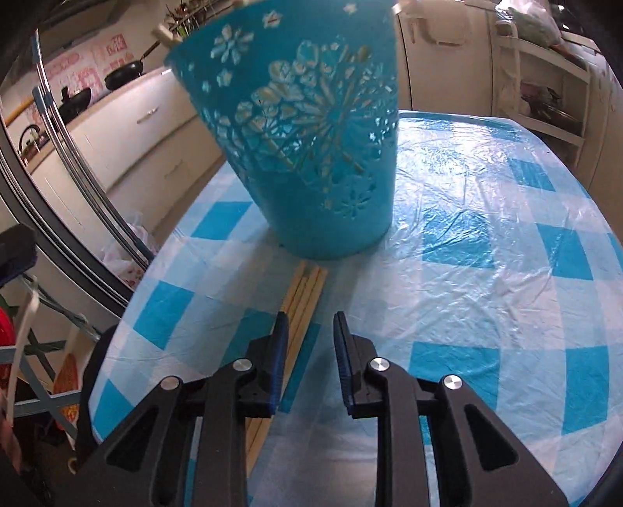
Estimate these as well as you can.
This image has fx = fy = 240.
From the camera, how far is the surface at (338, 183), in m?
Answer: The surface at (338, 183) sits about 0.118 metres away.
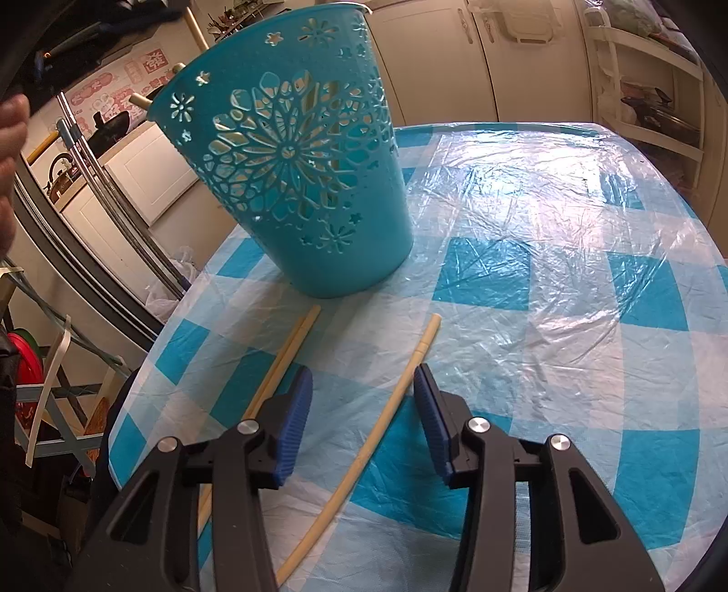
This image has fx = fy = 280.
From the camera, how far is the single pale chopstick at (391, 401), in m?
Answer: The single pale chopstick at (391, 401) sits about 0.123 metres away.
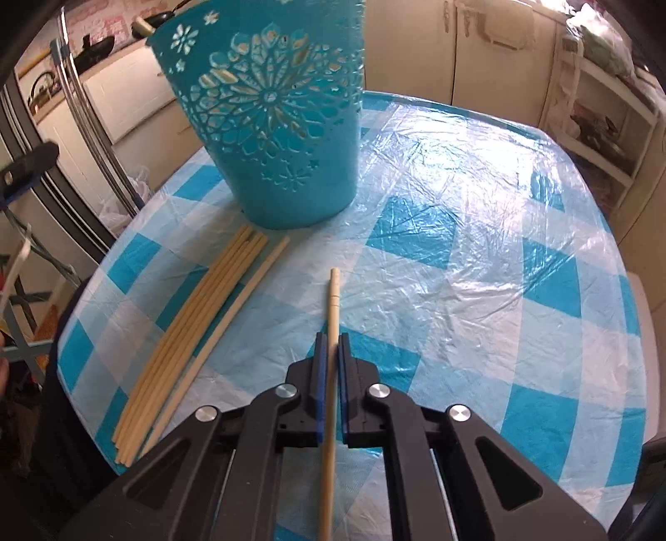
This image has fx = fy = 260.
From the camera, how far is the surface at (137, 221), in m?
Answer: The surface at (137, 221) sits about 0.218 metres away.
